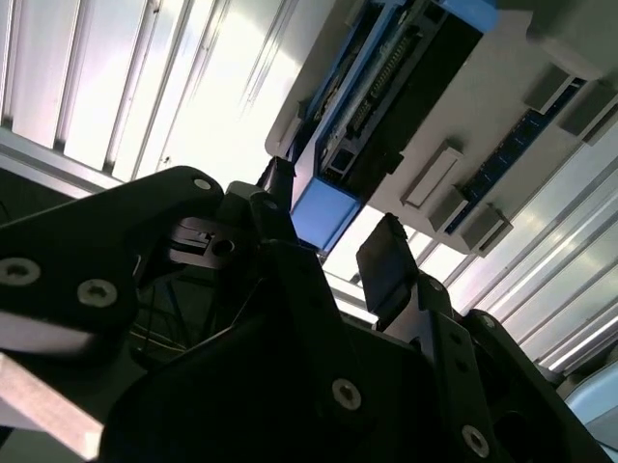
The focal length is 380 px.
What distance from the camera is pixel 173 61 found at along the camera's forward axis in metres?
0.270

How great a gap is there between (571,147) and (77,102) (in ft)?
1.233

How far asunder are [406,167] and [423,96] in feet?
0.564

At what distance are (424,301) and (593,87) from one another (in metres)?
0.252

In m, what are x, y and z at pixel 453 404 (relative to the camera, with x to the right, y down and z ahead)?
(0.029, 0.035, 0.075)

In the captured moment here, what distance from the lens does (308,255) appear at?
0.317 feet

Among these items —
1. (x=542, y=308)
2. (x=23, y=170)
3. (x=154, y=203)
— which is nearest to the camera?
(x=154, y=203)

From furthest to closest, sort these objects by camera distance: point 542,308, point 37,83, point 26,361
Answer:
point 542,308 → point 37,83 → point 26,361

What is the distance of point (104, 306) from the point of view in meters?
0.064

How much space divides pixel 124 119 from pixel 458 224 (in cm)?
27.0

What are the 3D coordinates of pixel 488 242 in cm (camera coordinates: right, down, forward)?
(14.6, 1.1, 30.8)

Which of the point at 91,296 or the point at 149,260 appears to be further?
the point at 149,260

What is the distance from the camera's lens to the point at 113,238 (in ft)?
0.252

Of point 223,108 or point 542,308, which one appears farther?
point 542,308

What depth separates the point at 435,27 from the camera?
117 millimetres

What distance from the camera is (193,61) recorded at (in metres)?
0.269

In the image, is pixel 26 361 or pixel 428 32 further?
pixel 428 32

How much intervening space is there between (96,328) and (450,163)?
275 mm

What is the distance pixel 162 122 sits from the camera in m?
0.293

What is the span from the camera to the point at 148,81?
27.7cm

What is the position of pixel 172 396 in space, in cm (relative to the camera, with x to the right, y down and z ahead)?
(-2.2, 2.7, 6.2)

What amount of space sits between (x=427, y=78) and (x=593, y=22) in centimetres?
5.7

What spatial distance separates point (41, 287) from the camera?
0.202ft
